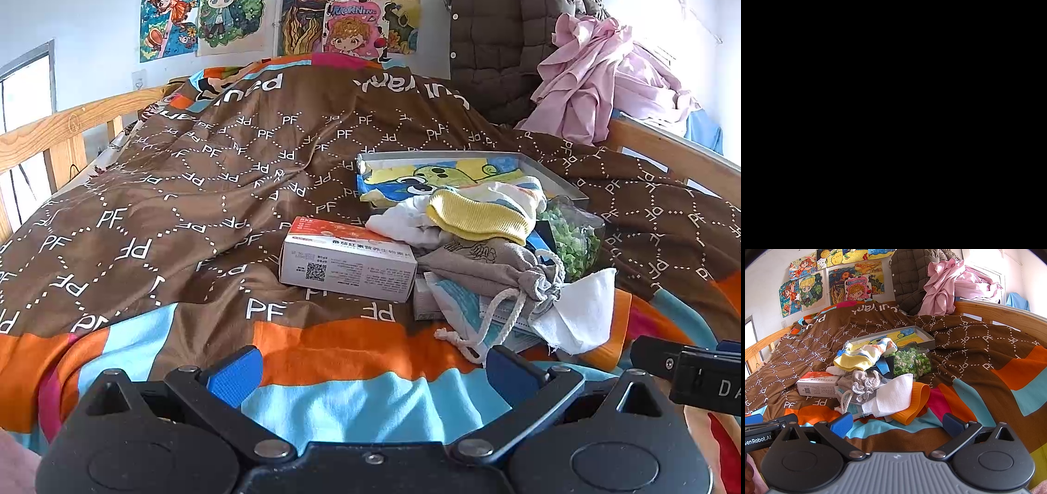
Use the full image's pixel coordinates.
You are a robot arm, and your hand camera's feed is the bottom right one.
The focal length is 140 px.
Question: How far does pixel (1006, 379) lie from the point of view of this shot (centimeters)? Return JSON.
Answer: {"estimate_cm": 23.0}

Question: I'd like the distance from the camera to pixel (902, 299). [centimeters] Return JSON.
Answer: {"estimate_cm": 90.8}

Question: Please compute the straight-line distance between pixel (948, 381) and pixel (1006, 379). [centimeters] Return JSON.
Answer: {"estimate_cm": 14.0}

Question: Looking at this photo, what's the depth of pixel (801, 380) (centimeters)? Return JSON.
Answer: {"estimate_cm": 32.8}

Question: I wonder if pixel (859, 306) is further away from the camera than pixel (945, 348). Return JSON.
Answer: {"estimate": true}

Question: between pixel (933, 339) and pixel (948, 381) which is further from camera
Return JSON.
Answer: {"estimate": "pixel (933, 339)"}

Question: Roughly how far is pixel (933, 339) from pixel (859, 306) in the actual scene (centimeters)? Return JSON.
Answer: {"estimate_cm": 60.4}

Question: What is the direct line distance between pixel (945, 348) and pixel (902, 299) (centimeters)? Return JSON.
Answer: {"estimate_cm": 69.0}

